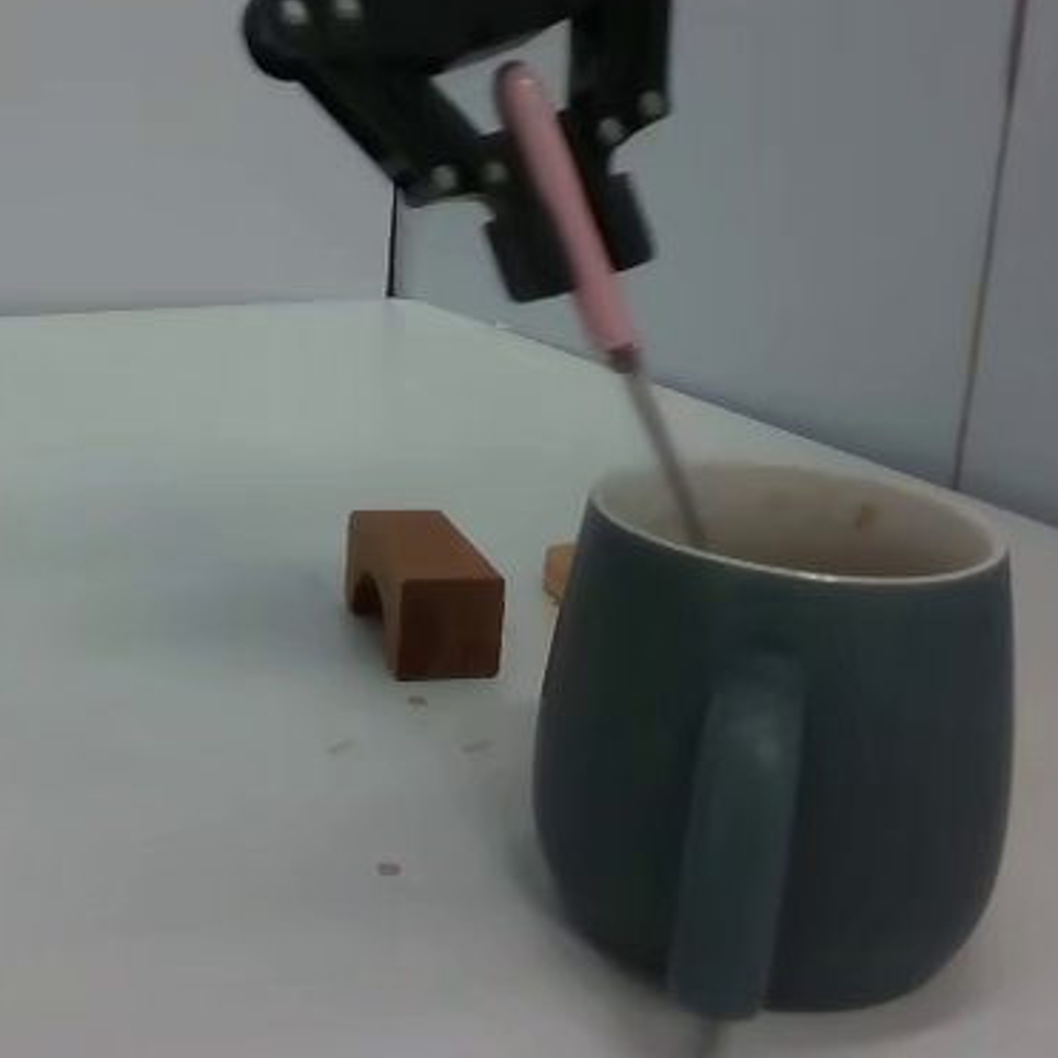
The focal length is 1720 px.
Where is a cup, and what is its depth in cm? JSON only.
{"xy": [771, 745], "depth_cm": 29.4}
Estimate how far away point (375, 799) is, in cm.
40.6
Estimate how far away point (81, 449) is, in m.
0.682
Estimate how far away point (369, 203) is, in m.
0.994
